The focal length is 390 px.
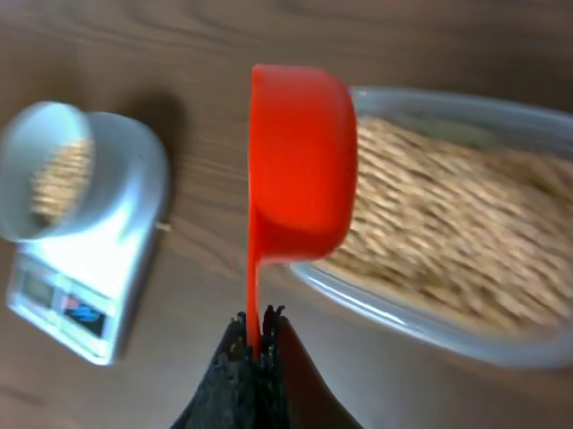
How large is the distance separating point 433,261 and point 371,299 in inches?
1.57

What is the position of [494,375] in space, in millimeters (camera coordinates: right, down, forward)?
(121, 95, 239)

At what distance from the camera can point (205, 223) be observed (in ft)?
1.080

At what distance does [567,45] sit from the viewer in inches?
10.19

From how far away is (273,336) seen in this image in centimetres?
8.1

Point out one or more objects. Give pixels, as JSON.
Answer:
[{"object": "scoop", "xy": [300, 161]}]

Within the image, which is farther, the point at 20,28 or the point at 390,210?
the point at 20,28

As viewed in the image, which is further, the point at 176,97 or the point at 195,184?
the point at 176,97

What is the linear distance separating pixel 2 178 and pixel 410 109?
1.104ft

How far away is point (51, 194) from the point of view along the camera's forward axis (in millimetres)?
331

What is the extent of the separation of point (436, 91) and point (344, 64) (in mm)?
73

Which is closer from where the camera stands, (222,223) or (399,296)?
(399,296)

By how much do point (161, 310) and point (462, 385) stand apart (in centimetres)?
23.2

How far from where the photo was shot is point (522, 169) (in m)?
0.204

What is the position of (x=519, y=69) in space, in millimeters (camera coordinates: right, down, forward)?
(151, -94, 265)

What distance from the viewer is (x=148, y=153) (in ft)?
1.085

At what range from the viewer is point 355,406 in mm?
261

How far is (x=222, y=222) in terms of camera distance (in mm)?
323
